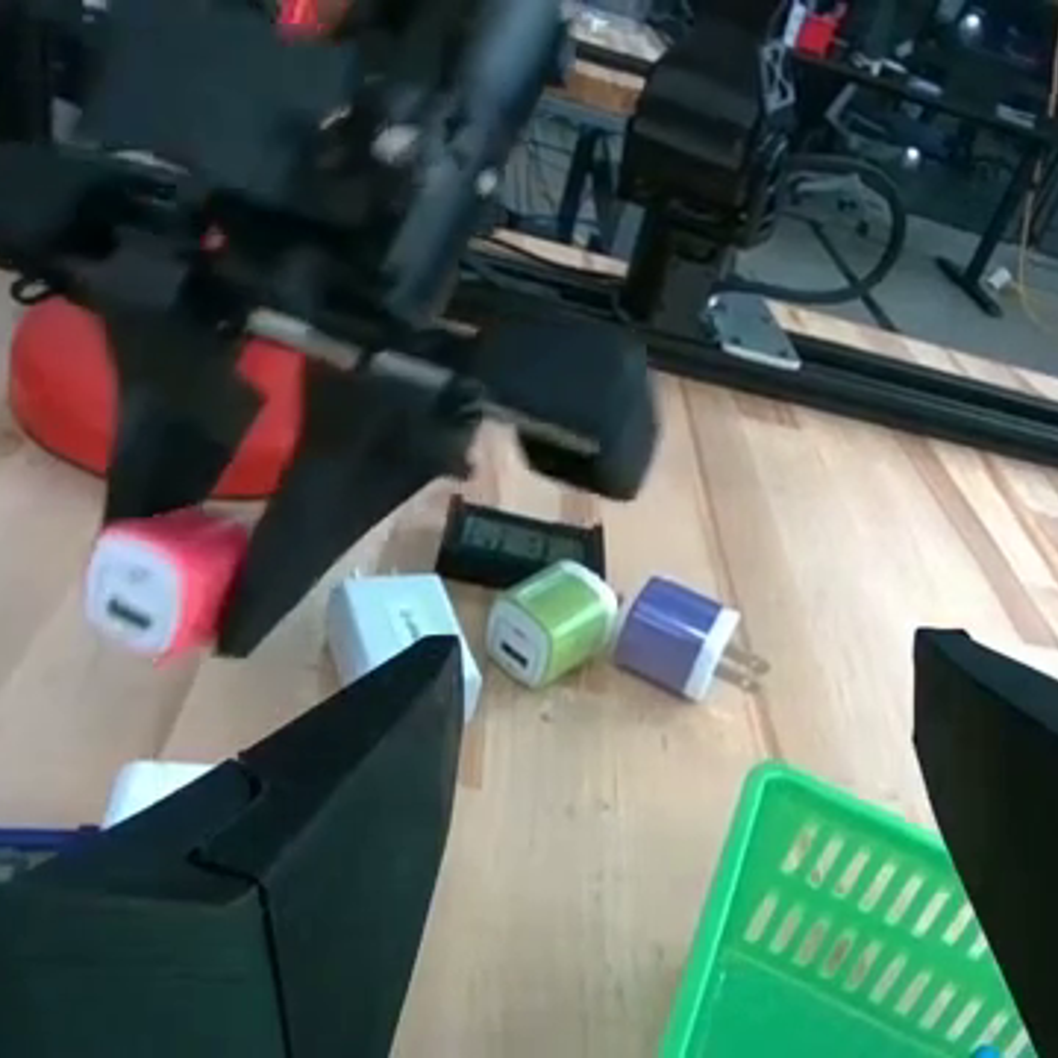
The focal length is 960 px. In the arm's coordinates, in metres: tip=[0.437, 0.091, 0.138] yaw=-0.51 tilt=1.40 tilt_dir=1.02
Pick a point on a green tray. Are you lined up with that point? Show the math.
Green tray: at (841, 965)
Spot straight below the gripper: below the image
Offset right in the image ≈ 0.080 m
Offset up in the image ≈ 0.068 m
Image right, in the arm's axes = (cos(yaw), sin(yaw)) = (cos(-0.51), sin(-0.51)) = (0.873, -0.488)
Image up, in the arm's axes = (-sin(yaw), cos(yaw)) = (0.488, 0.873)
Move = offset right · image right + offset up · image up = 0.080 · (0.873, -0.488) + 0.068 · (0.488, 0.873) = (0.103, 0.020) m
New position = tip + move = (0.437, 0.091) + (0.103, 0.020) = (0.540, 0.111) m
Distance to move = √(0.103² + 0.020²) = 0.105 m
Lined up (within 0.02 m)? 0.105 ≥ 0.02, so no
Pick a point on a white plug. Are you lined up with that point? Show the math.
White plug: at (392, 612)
Spot straight below the gripper: below the image
Offset right in the image ≈ -0.055 m
Offset up in the image ≈ 0.153 m
Image right, in the arm's axes = (cos(yaw), sin(yaw)) = (cos(-0.51), sin(-0.51)) = (0.873, -0.488)
Image up, in the arm's axes = (-sin(yaw), cos(yaw)) = (0.488, 0.873)
Move = offset right · image right + offset up · image up = -0.055 · (0.873, -0.488) + 0.153 · (0.488, 0.873) = (0.027, 0.160) m
New position = tip + move = (0.437, 0.091) + (0.027, 0.160) = (0.464, 0.251) m
Distance to move = √(0.027² + 0.160²) = 0.162 m
Lined up (within 0.02 m)? 0.162 ≥ 0.02, so no
